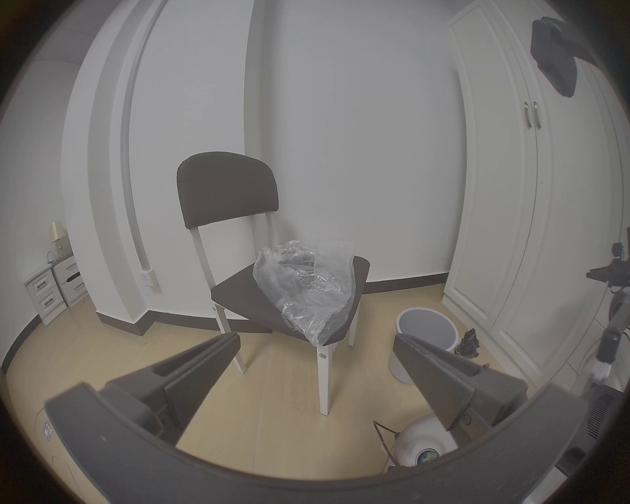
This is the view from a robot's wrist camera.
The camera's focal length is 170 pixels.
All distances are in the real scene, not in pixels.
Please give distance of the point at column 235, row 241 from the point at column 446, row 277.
About 57.0 in.
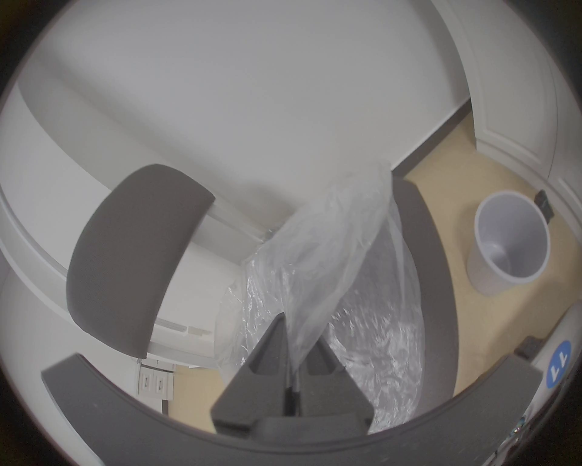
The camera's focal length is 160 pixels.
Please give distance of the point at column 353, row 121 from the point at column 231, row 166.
About 18.9 in.
